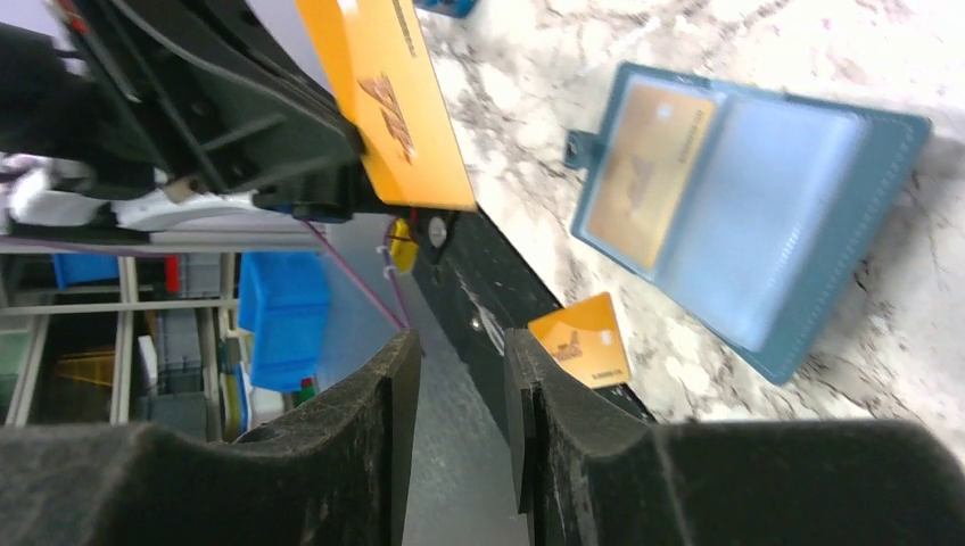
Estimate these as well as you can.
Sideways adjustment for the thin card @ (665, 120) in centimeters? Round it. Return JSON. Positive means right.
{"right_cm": 10}
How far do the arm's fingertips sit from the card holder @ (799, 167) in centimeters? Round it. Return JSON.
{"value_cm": 14}
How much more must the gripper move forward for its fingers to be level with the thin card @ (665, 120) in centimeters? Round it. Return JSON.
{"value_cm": 14}
